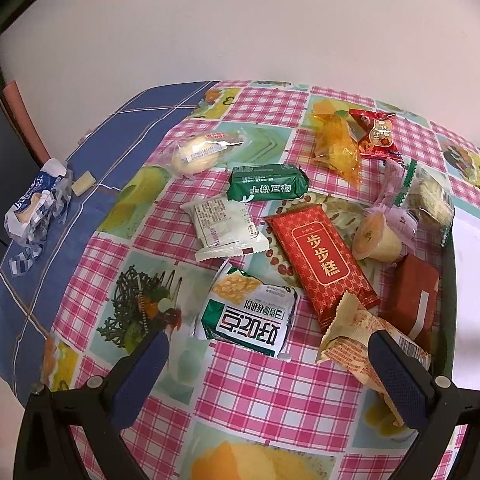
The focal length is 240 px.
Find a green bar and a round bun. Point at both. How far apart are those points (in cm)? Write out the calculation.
Green bar: pixel (268, 183), depth ≈ 21.2 cm
Round bun: pixel (198, 154), depth ≈ 22.7 cm
Gap in the image plane ≈ 8.6 cm
Depth gap = 22.7 - 21.2 = 1.5 cm
Distance = √(gap in the image plane² + depth gap²) = √(8.6² + 1.5²) = 8.7 cm
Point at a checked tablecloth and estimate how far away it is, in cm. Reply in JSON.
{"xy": [268, 388], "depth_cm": 16.3}
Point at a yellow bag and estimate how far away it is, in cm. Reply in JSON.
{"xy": [337, 146], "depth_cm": 22.2}
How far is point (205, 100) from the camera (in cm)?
36.0
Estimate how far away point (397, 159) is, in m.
0.27
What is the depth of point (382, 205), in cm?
20.4
